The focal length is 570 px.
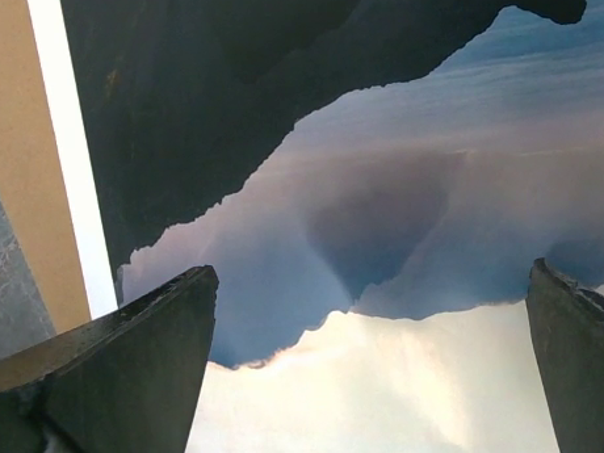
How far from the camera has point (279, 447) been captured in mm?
203

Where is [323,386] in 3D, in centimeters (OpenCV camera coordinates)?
(0.8, 5.3, 19.0)

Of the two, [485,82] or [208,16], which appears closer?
[485,82]

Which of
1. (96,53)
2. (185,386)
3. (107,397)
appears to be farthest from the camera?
(96,53)

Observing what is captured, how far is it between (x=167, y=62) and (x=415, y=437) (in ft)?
0.487

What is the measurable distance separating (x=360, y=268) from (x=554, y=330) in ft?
0.223

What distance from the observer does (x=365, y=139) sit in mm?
168

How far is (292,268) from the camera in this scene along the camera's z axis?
18.8cm

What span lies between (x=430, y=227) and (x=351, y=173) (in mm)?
29

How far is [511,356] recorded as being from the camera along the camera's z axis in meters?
0.156

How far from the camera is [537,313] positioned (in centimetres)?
13.2

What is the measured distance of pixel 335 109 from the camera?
0.171 m

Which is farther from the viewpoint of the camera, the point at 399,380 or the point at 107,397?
the point at 399,380

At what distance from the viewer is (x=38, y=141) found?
23.8cm

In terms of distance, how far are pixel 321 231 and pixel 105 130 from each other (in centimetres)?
9.4

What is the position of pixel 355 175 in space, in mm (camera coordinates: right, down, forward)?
(17, -16, 171)

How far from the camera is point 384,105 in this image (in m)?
0.163

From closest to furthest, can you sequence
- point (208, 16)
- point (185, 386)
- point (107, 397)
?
1. point (107, 397)
2. point (185, 386)
3. point (208, 16)

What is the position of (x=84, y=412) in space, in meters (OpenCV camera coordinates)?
(-0.031, 0.027, 0.087)

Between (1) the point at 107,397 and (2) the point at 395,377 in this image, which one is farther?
(2) the point at 395,377

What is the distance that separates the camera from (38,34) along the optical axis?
0.227 metres

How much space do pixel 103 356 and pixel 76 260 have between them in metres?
0.156

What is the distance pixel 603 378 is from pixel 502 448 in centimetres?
8.0
